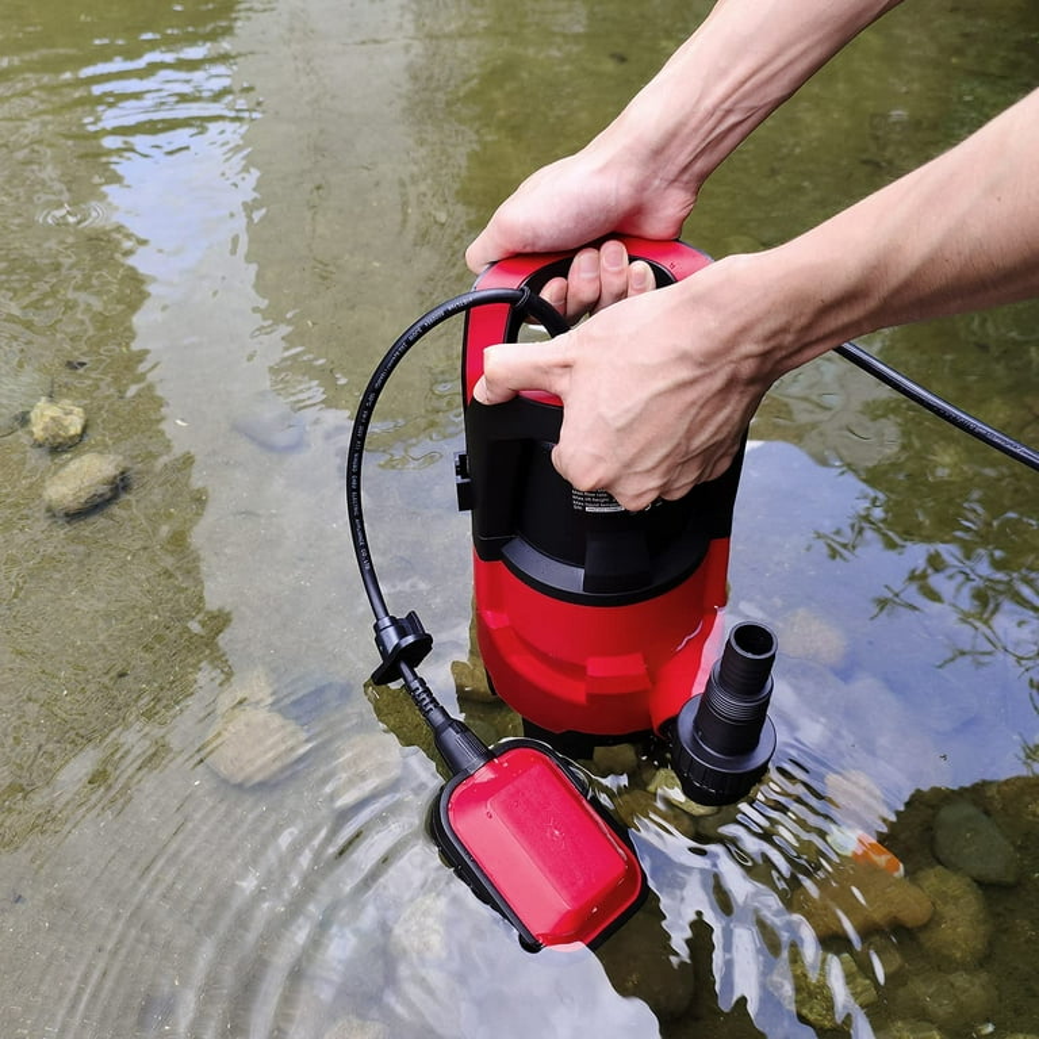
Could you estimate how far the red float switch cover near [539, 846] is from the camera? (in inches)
30.5 inches
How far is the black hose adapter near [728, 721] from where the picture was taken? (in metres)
0.757 metres
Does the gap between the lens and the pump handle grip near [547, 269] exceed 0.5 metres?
Yes
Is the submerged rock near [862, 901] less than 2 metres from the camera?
Yes
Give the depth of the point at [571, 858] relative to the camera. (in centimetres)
77.6 centimetres
